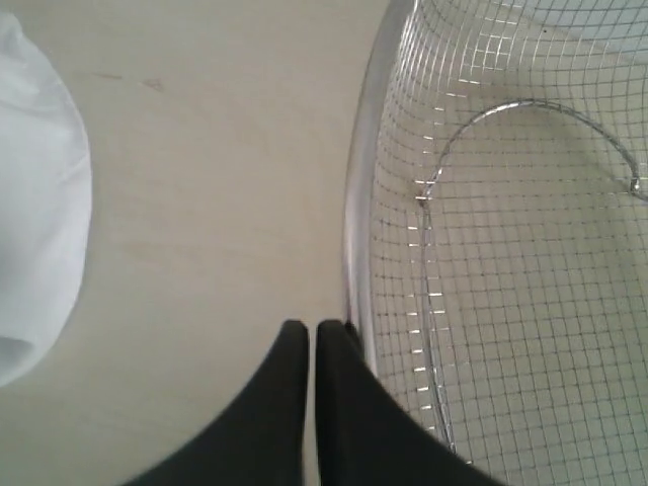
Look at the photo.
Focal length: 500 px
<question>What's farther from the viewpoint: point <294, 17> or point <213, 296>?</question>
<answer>Point <294, 17>.</answer>
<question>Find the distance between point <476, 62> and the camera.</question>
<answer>240 mm.</answer>
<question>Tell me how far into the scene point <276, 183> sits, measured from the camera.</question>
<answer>199 mm.</answer>
